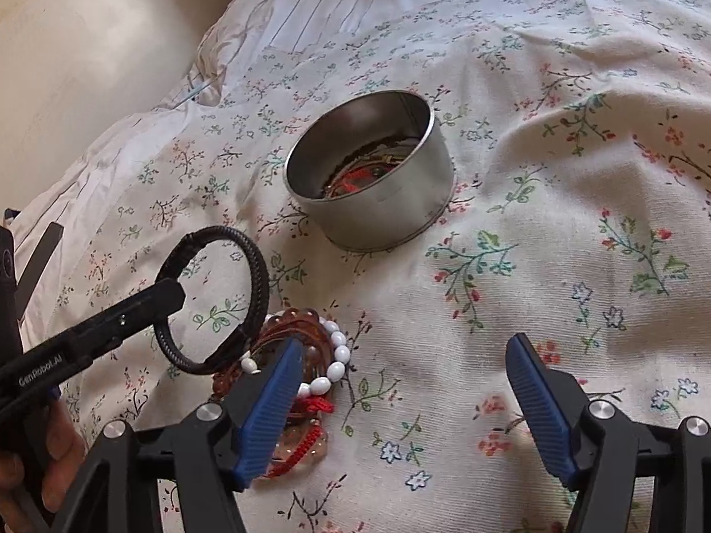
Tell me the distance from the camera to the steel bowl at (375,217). 0.188 meters
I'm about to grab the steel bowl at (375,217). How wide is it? 0.088 meters
